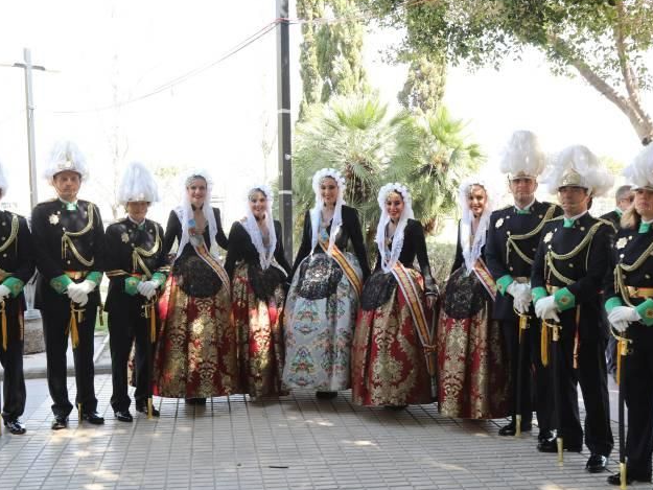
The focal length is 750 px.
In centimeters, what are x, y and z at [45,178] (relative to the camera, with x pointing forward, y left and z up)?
(534, 200, 48)

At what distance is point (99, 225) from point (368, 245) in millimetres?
5278

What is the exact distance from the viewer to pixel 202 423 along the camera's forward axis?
214 inches

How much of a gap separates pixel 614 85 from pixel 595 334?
5.38 meters

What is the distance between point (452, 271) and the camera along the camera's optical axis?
5468 millimetres

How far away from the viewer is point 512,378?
5128 mm

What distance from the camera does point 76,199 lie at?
5.45 metres

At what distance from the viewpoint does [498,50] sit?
7.28m

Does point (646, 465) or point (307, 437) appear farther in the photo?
point (307, 437)

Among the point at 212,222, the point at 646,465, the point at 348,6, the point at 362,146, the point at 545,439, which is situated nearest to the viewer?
the point at 646,465

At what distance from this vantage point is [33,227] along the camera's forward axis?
5.24m

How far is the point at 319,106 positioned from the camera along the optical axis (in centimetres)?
1065

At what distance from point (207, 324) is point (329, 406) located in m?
1.17

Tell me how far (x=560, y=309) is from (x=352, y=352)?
182 centimetres

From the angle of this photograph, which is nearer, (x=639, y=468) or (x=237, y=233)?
(x=639, y=468)

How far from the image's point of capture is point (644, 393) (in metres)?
3.93

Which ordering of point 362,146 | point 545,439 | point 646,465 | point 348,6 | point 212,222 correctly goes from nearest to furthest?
point 646,465, point 545,439, point 212,222, point 362,146, point 348,6

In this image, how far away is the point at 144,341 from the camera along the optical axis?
18.1 feet

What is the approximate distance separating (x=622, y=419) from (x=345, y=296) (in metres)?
2.27

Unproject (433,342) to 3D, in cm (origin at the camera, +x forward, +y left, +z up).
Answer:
(548, -77, -71)

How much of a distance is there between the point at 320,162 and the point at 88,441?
5.41m

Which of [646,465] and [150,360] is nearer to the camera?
[646,465]

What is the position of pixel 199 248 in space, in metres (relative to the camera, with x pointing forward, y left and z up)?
(5.73, 0.97, -0.02)
